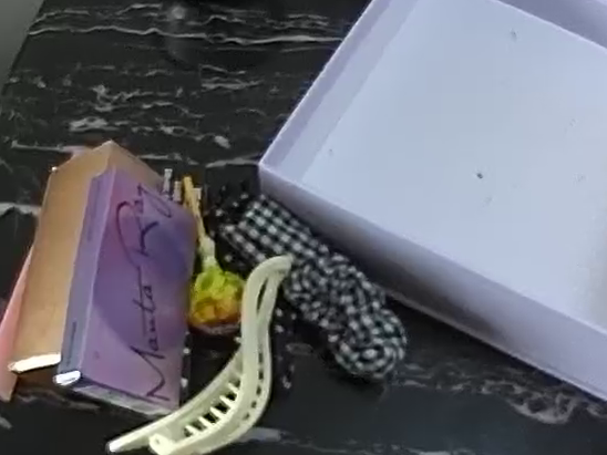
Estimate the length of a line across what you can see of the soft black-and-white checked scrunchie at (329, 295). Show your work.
Physical size ≈ 10.7 cm
Edges: (222, 199), (398, 363)
Apparent size = √((398 − 222)² + (363 − 199)²) = 241 px
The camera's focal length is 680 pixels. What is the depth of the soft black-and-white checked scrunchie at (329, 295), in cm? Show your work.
Distance from the camera = focal length × physical size / apparent size = 680 × 10.7 / 241 = 30.2 cm
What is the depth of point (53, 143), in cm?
35.4
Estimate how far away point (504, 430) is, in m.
0.285
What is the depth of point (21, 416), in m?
0.286
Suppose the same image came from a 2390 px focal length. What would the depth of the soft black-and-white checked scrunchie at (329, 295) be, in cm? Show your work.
Distance from the camera = focal length × physical size / apparent size = 2390 × 10.7 / 241 = 106.1 cm
